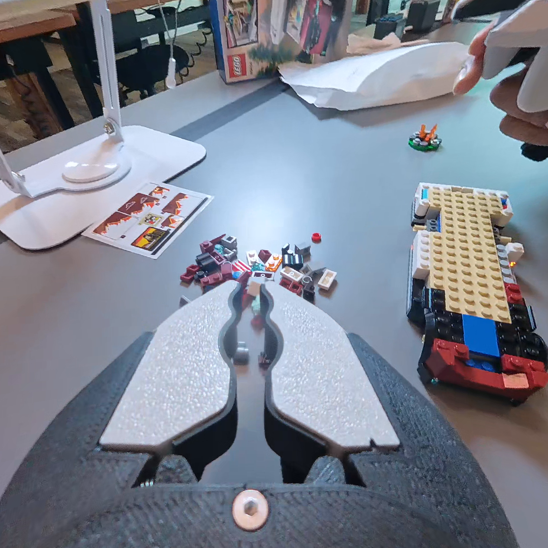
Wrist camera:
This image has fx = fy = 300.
Now find how far point (269, 251) is from point (271, 287). Give it in inches. 5.1
Now find how far point (528, 449) is from point (473, 50). Give it in inches. 9.9
Now find how far point (398, 141) is from point (285, 217). Give it in inches. 7.5
